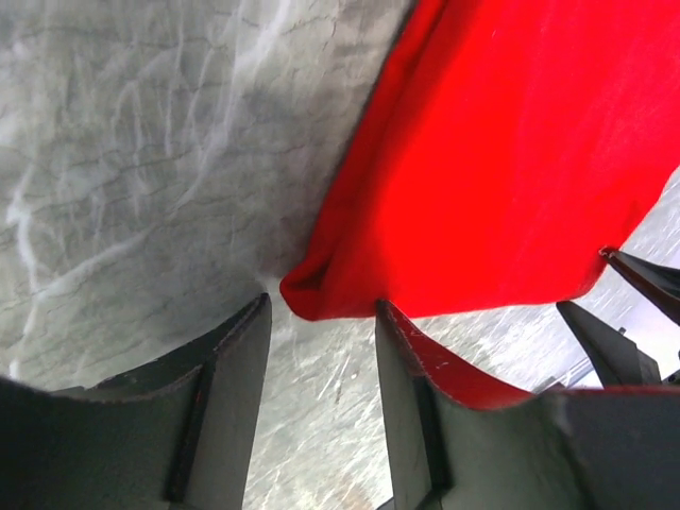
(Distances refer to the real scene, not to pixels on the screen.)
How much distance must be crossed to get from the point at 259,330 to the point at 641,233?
426 millimetres

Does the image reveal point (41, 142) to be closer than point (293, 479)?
Yes

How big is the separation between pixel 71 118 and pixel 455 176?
0.392ft

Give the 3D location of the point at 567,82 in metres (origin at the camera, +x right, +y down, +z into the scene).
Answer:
(0.090, -0.069, 0.161)

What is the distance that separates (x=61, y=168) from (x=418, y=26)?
0.10 meters

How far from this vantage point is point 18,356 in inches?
4.28

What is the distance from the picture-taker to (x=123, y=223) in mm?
105

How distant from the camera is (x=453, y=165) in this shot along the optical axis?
5.87 inches

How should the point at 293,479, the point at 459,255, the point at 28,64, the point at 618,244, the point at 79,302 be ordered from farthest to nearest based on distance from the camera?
1. the point at 618,244
2. the point at 293,479
3. the point at 459,255
4. the point at 79,302
5. the point at 28,64

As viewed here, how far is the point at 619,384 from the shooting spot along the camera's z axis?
24.6 centimetres

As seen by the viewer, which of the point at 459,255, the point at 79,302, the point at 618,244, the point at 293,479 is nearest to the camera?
the point at 79,302

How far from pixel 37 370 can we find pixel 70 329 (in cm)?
1.5

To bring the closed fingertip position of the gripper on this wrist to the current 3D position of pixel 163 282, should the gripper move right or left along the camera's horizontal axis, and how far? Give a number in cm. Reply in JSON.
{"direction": "left", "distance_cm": 4.6}

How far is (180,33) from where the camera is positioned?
0.09 m

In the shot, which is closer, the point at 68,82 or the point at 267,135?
the point at 68,82

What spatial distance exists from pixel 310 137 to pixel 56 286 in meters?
0.08

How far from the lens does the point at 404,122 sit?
12.6 cm

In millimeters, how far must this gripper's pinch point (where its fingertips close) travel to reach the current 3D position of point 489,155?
85

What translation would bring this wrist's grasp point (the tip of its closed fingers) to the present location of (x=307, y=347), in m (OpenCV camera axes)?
(-0.008, 0.022, 0.034)

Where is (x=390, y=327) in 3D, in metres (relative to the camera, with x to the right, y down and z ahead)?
(0.014, 0.019, 0.114)

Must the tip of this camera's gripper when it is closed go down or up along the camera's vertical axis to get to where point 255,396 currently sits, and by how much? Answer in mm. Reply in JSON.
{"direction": "down", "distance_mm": 24}

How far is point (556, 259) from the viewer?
0.781 ft

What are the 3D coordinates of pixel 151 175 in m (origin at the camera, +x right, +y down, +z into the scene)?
(-0.046, -0.020, 0.103)

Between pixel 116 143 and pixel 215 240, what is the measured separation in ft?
0.13

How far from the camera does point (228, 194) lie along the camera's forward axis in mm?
118

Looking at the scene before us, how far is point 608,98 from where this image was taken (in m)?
0.18

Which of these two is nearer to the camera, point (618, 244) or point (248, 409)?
point (248, 409)
